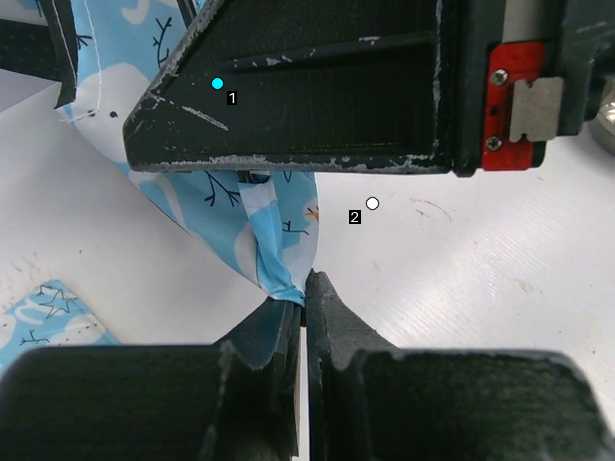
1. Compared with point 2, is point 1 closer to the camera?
Yep.
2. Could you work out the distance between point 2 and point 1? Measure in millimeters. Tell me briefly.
About 317 millimeters.
